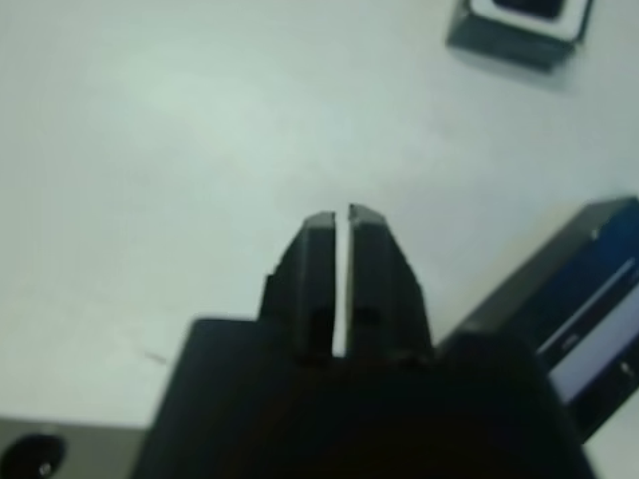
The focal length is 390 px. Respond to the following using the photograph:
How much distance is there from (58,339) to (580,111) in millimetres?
243

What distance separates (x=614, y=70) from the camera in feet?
0.566

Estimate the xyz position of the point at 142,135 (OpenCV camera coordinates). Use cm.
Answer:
(-7.4, -4.4, 17.1)

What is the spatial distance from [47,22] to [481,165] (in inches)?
7.70

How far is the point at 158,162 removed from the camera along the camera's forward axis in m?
0.170

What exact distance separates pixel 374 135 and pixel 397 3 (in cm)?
6.0

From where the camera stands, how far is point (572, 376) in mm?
137

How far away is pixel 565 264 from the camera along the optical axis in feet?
0.464

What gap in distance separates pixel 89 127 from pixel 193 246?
0.066 meters

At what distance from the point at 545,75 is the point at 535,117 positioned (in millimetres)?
19

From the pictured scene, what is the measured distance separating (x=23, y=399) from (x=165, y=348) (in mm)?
61

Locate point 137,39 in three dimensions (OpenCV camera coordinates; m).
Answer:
(-0.077, -0.085, 0.174)

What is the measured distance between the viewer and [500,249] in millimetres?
167

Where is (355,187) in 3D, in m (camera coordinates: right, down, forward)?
(0.016, -0.022, 0.169)

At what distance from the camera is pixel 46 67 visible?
0.566ft

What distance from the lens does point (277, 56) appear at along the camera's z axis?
0.568ft

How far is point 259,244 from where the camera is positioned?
0.168 metres

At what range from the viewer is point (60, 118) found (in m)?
0.171
